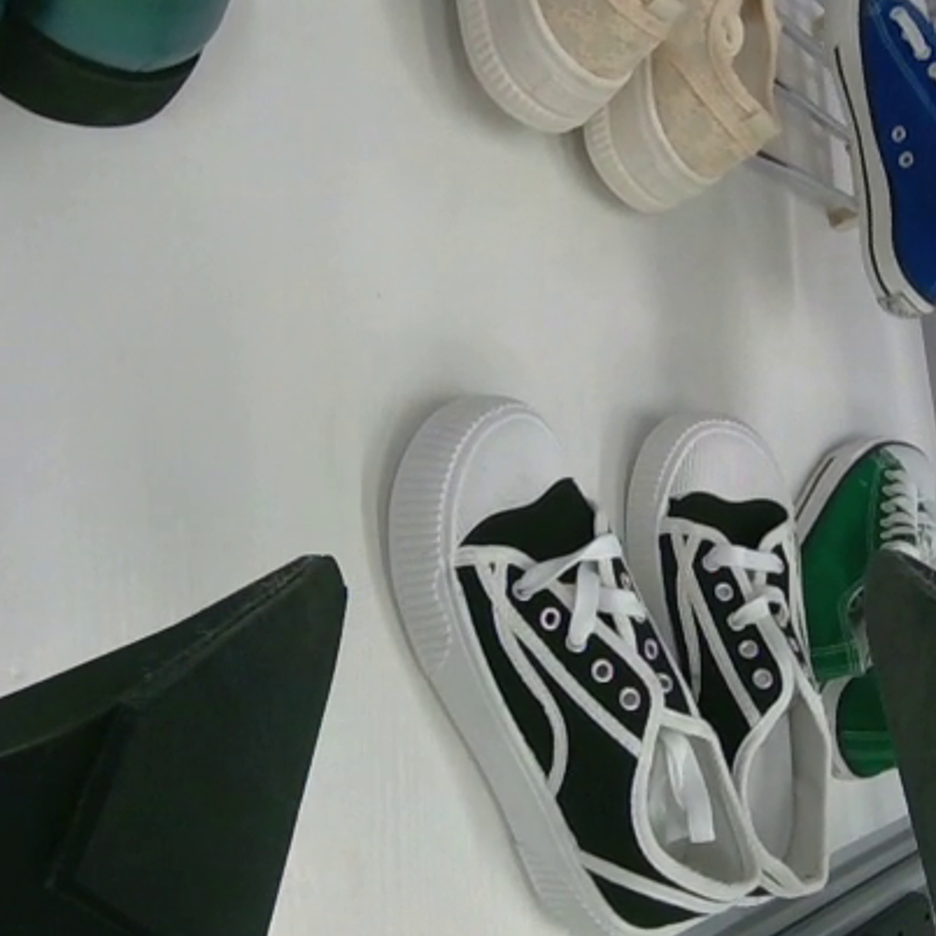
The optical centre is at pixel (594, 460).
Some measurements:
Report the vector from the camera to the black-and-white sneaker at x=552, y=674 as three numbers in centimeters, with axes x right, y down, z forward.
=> [-1.6, 8.4, 35.9]
